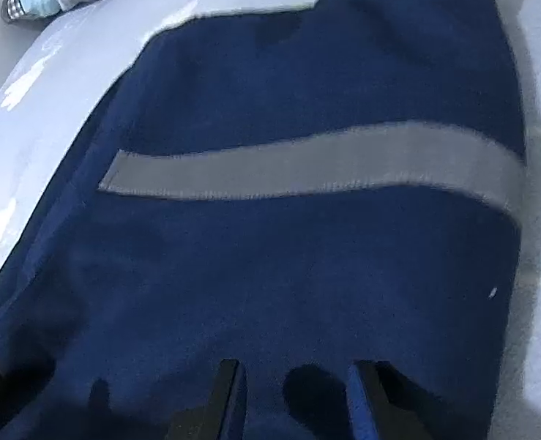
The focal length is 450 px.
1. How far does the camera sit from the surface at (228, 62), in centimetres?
23 centimetres, roughly.
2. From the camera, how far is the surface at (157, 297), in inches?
The camera is 7 inches from the surface at (157, 297).
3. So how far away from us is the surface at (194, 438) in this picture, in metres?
Its depth is about 0.08 metres.
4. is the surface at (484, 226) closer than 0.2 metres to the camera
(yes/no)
Yes.
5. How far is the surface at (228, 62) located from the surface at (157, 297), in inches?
Looks like 5 inches.
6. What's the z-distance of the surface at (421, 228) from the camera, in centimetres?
14 centimetres.
